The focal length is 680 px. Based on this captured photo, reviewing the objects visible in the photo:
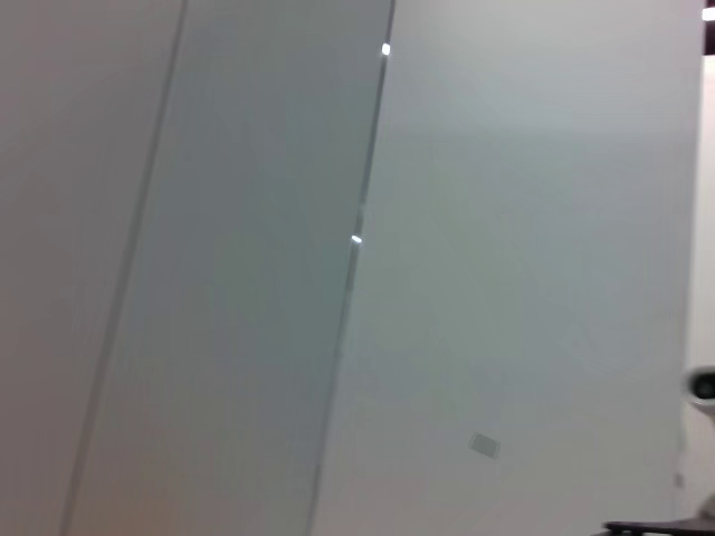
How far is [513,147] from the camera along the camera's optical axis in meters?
0.875

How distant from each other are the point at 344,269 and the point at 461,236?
0.511ft

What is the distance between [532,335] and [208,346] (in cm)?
39.4

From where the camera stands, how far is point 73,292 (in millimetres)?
479

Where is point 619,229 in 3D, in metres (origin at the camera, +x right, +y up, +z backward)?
(0.318, 0.049, -0.810)

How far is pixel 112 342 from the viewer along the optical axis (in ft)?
1.689

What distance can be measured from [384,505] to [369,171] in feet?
1.398

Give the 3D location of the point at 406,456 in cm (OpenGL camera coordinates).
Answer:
(6.8, -22.4, -82.3)

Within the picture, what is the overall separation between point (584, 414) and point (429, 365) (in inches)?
7.29

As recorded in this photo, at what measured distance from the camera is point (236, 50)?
64.3cm

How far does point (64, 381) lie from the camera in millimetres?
476

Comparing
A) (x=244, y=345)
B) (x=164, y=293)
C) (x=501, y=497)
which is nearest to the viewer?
(x=164, y=293)

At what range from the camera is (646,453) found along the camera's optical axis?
0.744m

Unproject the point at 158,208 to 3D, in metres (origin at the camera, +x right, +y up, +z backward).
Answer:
(-0.156, 0.051, -0.554)

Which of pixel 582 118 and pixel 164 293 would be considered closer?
pixel 164 293

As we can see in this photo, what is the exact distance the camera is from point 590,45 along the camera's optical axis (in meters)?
0.876

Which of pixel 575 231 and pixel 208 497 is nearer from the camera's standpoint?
pixel 208 497

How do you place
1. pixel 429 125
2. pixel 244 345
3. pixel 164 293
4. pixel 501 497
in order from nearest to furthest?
pixel 164 293 < pixel 244 345 < pixel 501 497 < pixel 429 125

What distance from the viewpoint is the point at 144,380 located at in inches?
21.58

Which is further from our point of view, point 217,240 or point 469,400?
point 469,400

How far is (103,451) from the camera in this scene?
1.679 feet

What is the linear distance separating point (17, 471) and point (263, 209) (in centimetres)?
33.8

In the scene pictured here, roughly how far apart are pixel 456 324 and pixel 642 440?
241 millimetres
